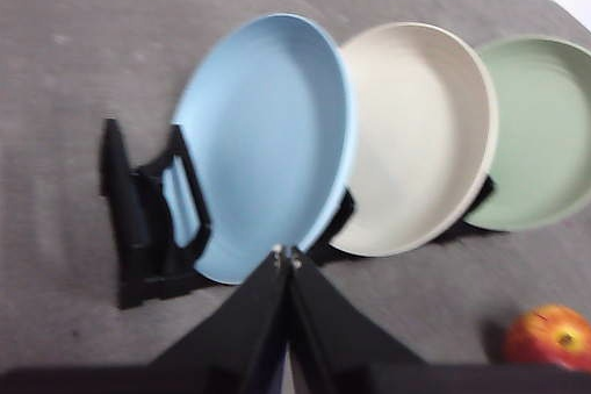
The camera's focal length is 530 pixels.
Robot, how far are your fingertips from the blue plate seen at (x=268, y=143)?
27.5 centimeters.
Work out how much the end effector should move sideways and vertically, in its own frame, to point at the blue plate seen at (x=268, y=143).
1.3 centimeters left and 6.0 centimeters down.
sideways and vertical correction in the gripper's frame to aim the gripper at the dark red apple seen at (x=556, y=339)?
20.5 centimeters right and 19.8 centimeters down.
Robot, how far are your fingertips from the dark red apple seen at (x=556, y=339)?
35.6 centimeters.
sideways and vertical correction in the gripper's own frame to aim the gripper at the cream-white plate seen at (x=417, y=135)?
11.1 centimeters right and 6.7 centimeters down.
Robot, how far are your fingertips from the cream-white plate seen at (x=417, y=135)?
33.7 centimeters.
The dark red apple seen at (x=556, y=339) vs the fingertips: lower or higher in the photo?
Lower.
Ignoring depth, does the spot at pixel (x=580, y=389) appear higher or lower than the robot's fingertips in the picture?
Lower.
